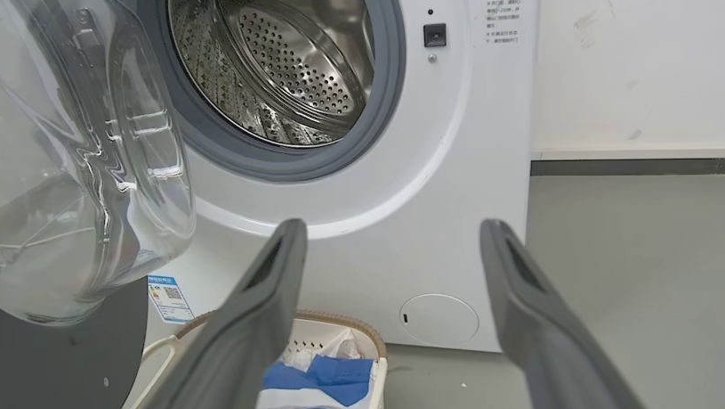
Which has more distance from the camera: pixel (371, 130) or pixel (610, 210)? pixel (610, 210)
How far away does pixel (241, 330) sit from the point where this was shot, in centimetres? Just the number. 8.2
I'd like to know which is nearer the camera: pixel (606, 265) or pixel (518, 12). pixel (518, 12)
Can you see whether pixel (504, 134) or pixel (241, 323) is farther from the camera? pixel (504, 134)
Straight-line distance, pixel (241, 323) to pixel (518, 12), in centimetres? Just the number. 39.7
